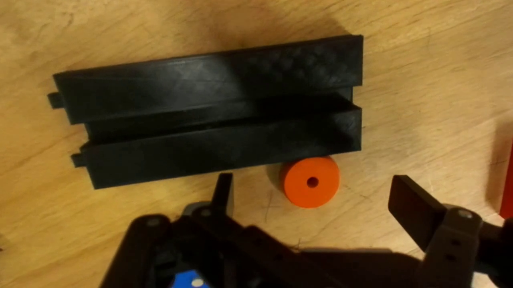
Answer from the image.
Judging from the image, how far is the black grooved block near (138, 89) from the wooden board near (433, 97)?
1. 118 millimetres
2. 168 millimetres
Answer: 2
the black grooved block near (138, 89) how wide
1. 24 millimetres
2. 50 millimetres
Answer: 1
Could you tell me how long the black grooved block near (138, 89) is in the real world?
1. 229 millimetres
2. 149 millimetres
3. 96 millimetres
4. 62 millimetres
Answer: 2
Please compare the wooden board near (433, 97) and the black grooved block near (138, 89) and say which is nearer to the camera.
1. the black grooved block
2. the wooden board
Answer: 1
